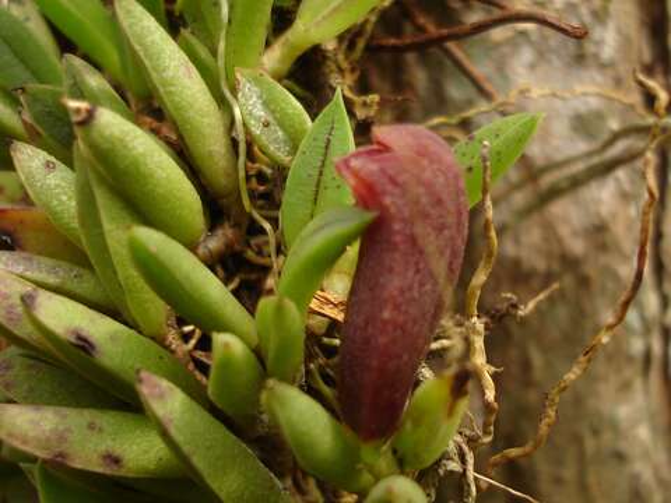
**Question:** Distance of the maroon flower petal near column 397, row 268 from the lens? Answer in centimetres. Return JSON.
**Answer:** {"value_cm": 7}

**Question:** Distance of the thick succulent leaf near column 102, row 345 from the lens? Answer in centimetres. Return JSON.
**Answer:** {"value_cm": 8}

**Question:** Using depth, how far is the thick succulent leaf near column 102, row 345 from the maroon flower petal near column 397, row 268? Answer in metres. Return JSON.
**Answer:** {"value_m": 0.02}

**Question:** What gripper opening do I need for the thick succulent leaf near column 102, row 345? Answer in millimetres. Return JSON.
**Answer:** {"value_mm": 4}

